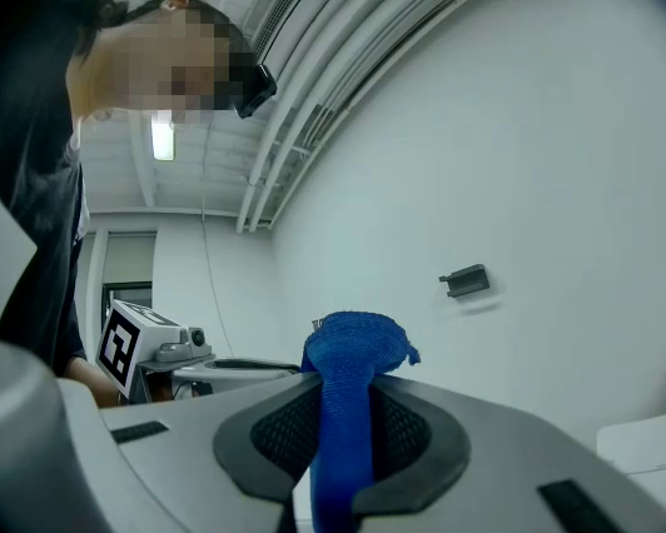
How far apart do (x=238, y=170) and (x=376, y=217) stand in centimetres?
177.2

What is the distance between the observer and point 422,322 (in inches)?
33.03

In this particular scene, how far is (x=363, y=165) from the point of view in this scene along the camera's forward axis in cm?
120.1

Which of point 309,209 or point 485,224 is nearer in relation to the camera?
point 485,224

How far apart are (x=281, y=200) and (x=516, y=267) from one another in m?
2.469

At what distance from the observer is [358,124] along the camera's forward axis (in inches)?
48.71

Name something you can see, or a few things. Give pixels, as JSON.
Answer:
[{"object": "blue cloth", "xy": [349, 338]}]

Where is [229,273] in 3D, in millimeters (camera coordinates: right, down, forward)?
(-1287, 72, 2228)

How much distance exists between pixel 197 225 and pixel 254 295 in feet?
3.954

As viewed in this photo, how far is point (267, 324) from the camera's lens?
2223 mm

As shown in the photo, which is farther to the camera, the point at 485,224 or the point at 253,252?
the point at 253,252

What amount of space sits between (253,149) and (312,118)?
0.720 m

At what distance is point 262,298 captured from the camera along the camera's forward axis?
2.325 m

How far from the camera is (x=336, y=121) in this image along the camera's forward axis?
4.283 ft

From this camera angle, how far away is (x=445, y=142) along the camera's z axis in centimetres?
73.1

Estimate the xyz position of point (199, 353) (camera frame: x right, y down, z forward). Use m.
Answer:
(-0.143, 0.089, 0.167)

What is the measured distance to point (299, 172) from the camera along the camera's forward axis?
1.794 m
